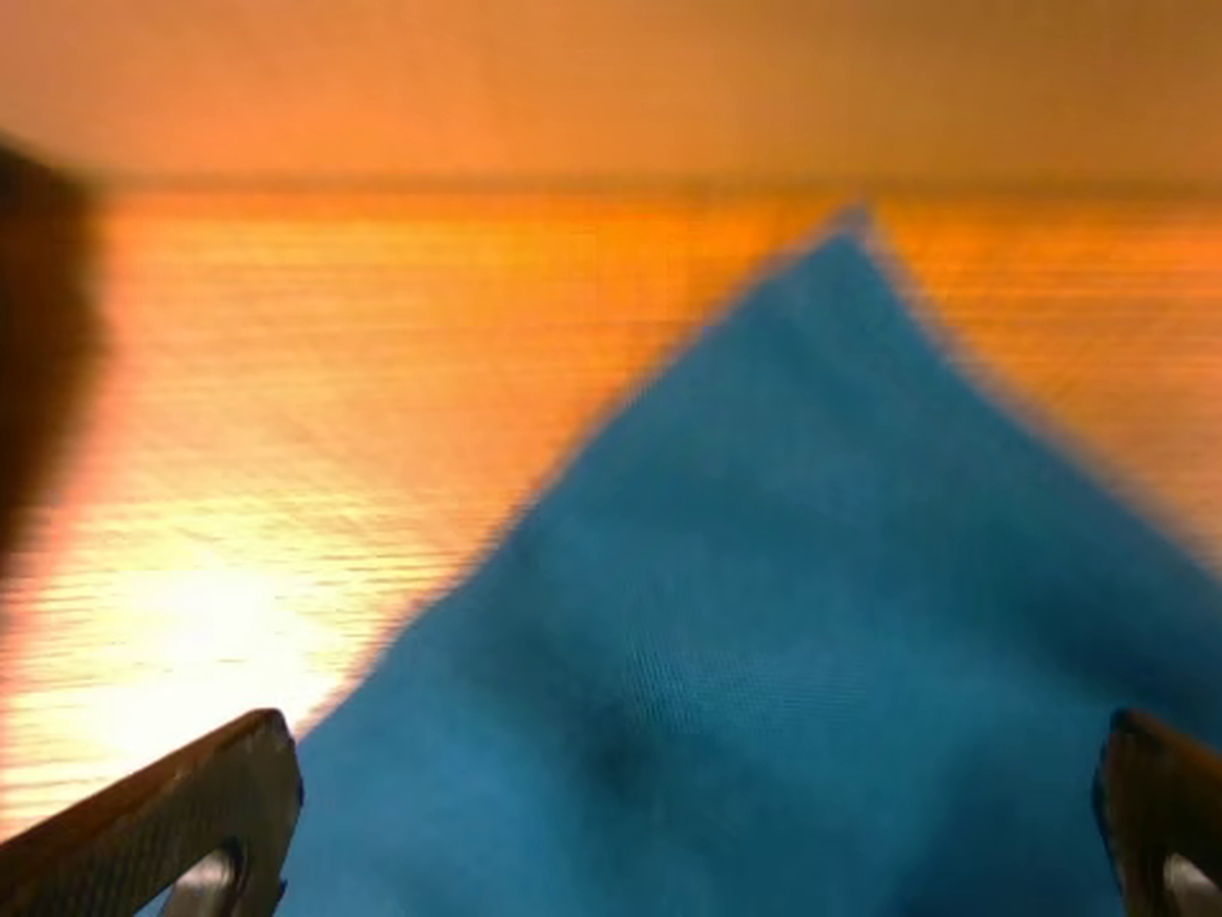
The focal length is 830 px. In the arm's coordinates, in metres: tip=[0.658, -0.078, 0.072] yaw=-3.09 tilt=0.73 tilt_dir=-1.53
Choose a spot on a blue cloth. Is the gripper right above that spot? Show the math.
Blue cloth: pixel (757, 691)
Going straight down, the gripper lands at: (692, 727)
Gap right in the image ~ 0.013 m
Gap up in the image ~ 0.006 m
Image right, in the arm's axes = (cos(yaw), sin(yaw)) = (cos(-3.09), sin(-3.09)) = (-0.999, -0.052)
Image up, in the arm's axes = (-sin(yaw), cos(yaw)) = (0.052, -0.999)
Move = gap right * image right + gap up * image up = 0.013 * (-0.999, -0.052) + 0.006 * (0.052, -0.999) = (-0.013, -0.007) m
Goal = tip + move = (0.658, -0.078) + (-0.013, -0.007) = (0.645, -0.085) m
Distance to move = sqrt((-0.013)**2 + (-0.007)**2) = 0.015 m
Lined up (within 0.02 m)? 0.015 < 0.02, so yes
